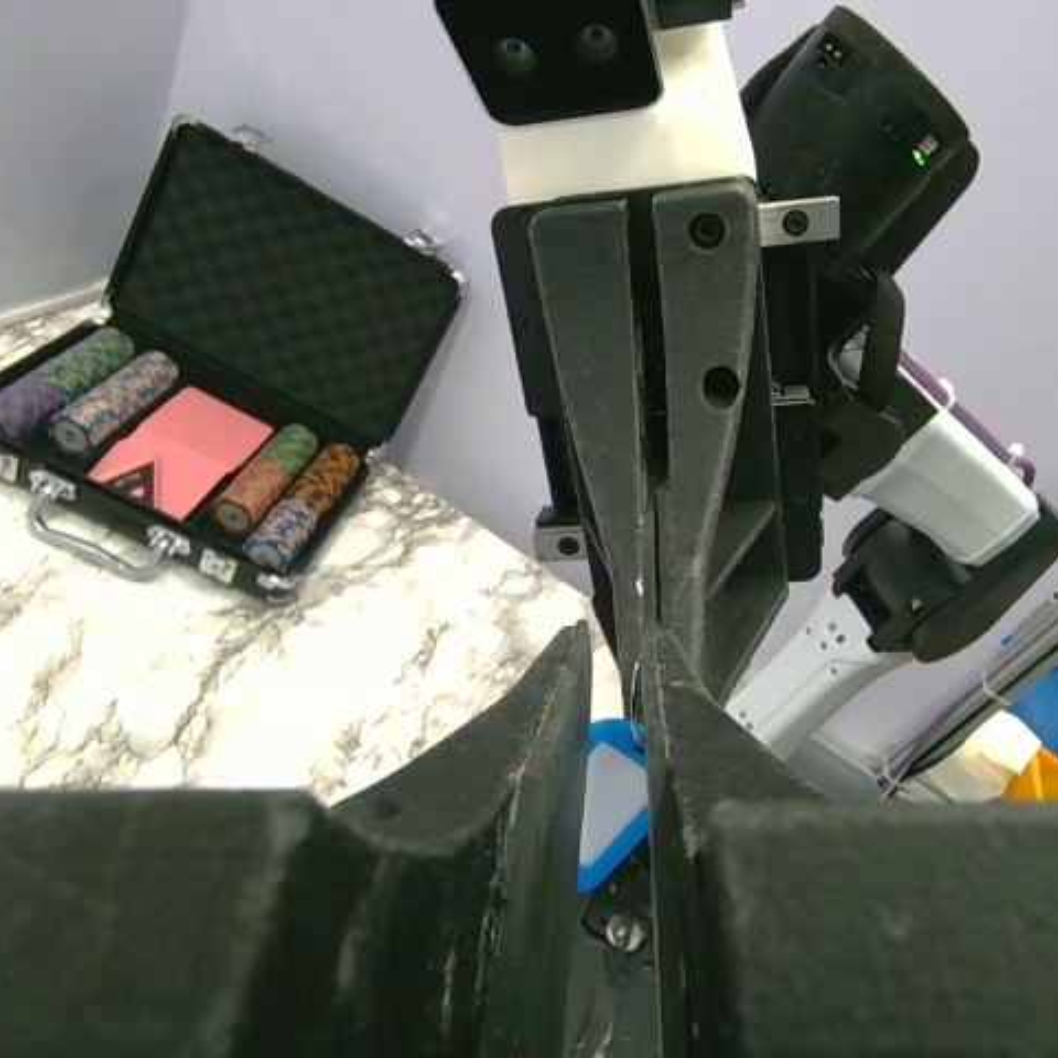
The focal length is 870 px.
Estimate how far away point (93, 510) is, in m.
0.70
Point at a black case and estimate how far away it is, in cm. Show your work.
Pixel: (292, 309)
Edges: (85, 555), (311, 187)
Apparent size = sqrt((311 - 85)^2 + (555 - 187)^2) = 432 px
Real size ≈ 39.8 cm
Distance from the camera = focal length * real size / apparent size = 870 * 39.8 / 432 = 80.2 cm
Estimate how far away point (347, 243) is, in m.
0.84
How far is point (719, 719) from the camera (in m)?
0.10
